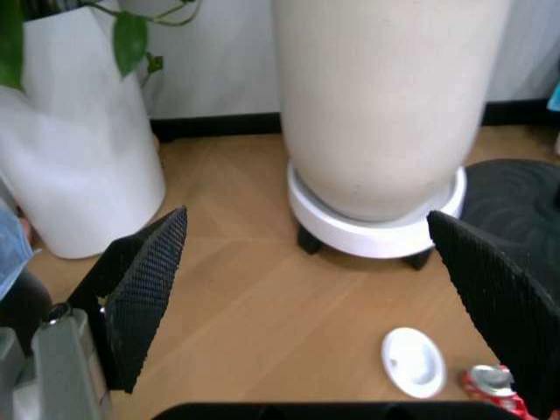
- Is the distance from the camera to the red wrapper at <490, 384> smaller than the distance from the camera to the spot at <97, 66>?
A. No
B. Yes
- B
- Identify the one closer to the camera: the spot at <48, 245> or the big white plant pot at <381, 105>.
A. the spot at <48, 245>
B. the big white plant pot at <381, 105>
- B
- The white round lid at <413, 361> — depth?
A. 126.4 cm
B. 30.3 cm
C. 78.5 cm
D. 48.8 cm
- D
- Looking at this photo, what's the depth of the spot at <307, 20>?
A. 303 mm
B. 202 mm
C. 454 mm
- C
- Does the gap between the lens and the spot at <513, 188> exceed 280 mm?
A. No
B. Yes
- B
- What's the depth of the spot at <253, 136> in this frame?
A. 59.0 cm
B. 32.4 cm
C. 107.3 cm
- C
